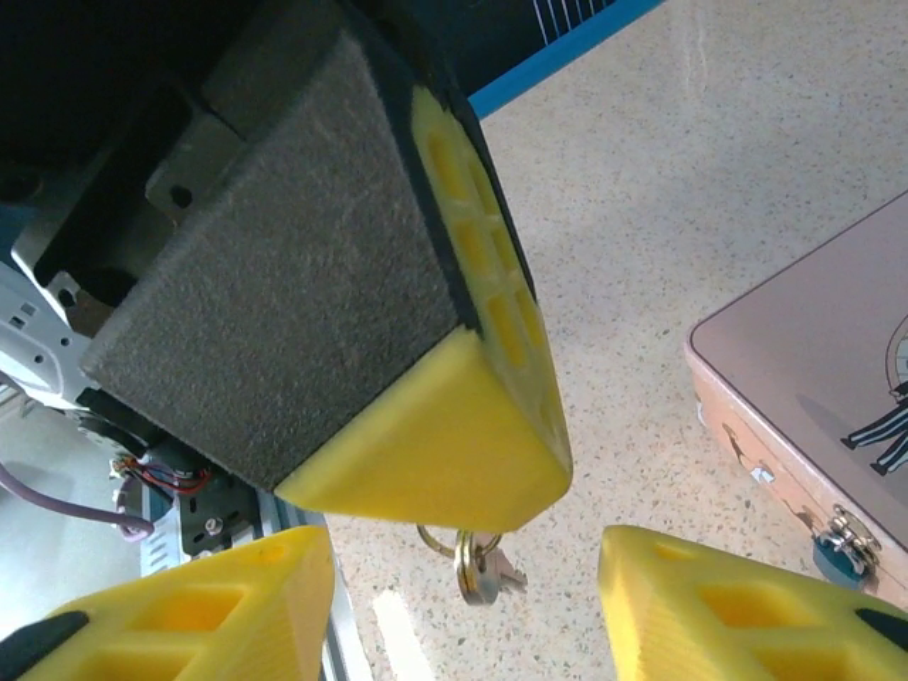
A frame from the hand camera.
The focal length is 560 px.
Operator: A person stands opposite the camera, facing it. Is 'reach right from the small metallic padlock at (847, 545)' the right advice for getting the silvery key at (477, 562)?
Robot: yes
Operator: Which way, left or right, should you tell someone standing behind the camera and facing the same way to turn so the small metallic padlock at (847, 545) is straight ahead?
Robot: right
